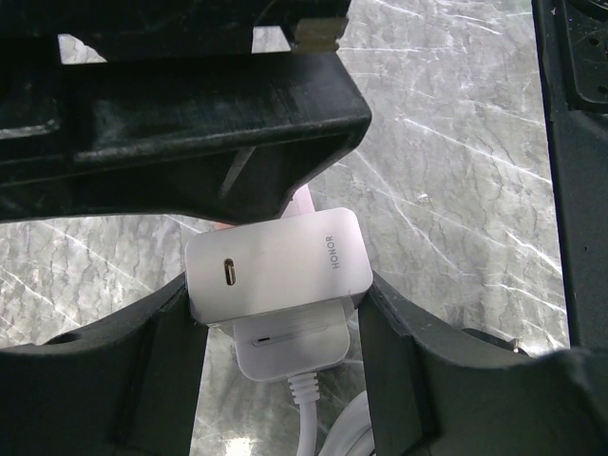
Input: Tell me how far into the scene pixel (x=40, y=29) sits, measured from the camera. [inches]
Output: around 1.8 inches
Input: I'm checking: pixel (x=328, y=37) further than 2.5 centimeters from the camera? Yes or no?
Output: yes
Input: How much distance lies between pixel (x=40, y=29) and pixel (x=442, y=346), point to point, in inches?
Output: around 3.2 inches
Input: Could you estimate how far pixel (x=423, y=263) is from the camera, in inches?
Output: around 7.8 inches
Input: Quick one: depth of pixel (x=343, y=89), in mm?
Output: around 72 millimeters
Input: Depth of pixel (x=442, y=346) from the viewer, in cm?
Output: around 7.3 centimeters
